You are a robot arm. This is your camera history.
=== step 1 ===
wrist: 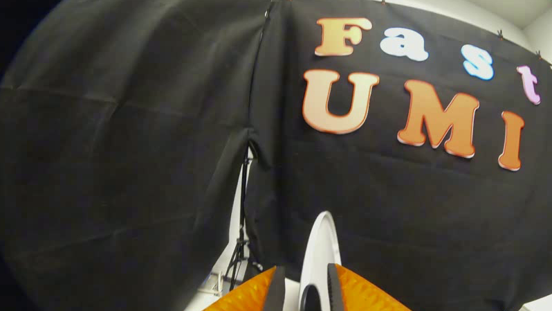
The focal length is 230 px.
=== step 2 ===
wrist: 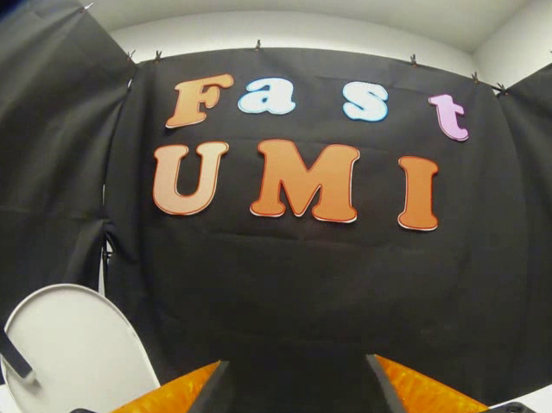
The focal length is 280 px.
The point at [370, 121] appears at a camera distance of 43.8 in.
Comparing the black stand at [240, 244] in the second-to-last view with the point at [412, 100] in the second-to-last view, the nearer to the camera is the point at [412, 100] in the second-to-last view.
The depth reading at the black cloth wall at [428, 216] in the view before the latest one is 32.3 in.
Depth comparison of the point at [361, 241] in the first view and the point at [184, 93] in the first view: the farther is the point at [361, 241] in the first view.
